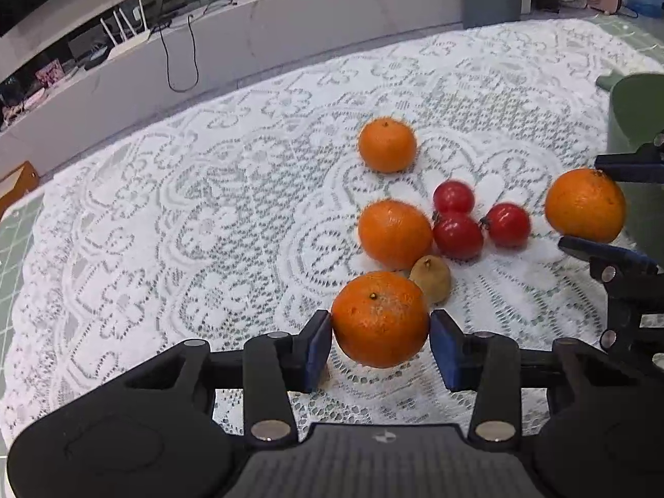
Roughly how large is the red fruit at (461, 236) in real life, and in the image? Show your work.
Actual size ≈ 3.2 cm
Opposite edges: (433, 236), (482, 236)
Size in pixels = 482 − 433 = 49 px
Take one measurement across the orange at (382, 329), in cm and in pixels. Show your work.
Actual size ≈ 3.9 cm
Opposite edges: (368, 273), (392, 366)
Size in pixels = √((392 − 368)² + (366 − 273)²) = 96 px
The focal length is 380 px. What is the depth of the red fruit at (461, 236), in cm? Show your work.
Distance = focal length × actual size / size in pixels = 380 × 3.2 / 49 = 24.8 cm
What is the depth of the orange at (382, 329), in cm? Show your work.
Distance = focal length × actual size / size in pixels = 380 × 3.9 / 96 = 15.4 cm
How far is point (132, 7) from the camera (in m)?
1.116
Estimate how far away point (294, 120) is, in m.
0.383
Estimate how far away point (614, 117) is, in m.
0.203
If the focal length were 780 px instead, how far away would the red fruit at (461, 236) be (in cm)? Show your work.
Distance = focal length × actual size / size in pixels = 780 × 3.2 / 49 = 50.9 cm
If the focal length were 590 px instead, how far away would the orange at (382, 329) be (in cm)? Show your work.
Distance = focal length × actual size / size in pixels = 590 × 3.9 / 96 = 24.0 cm
